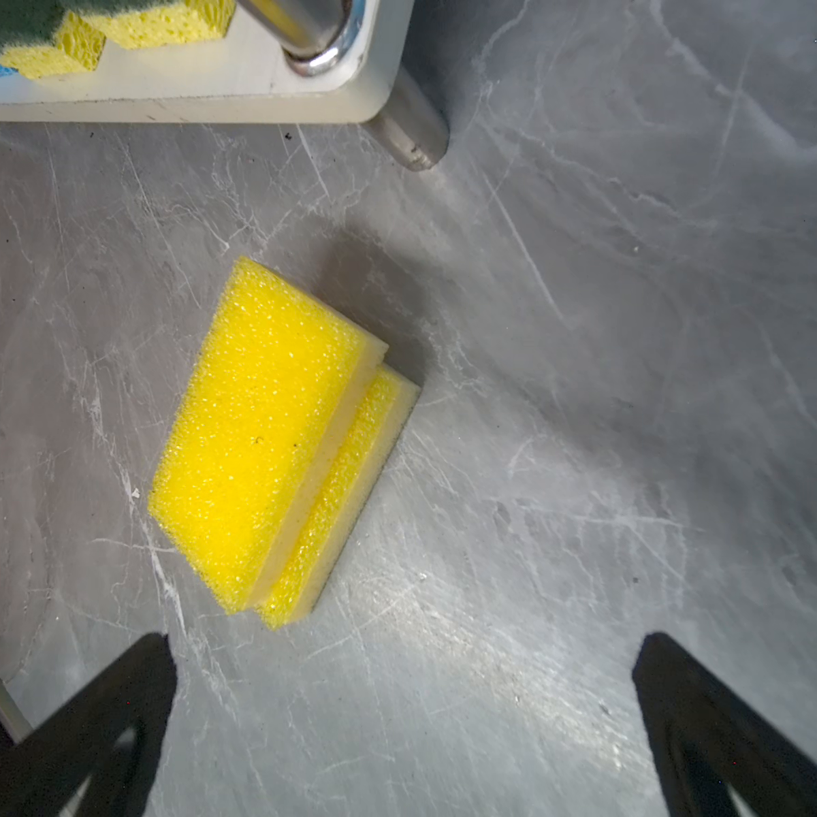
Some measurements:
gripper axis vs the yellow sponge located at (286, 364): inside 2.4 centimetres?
No

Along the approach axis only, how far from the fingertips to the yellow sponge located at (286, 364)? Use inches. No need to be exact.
4 inches along the approach axis.

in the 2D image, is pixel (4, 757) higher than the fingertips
No.

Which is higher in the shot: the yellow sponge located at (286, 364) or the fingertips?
The yellow sponge located at (286, 364) is higher in the shot.

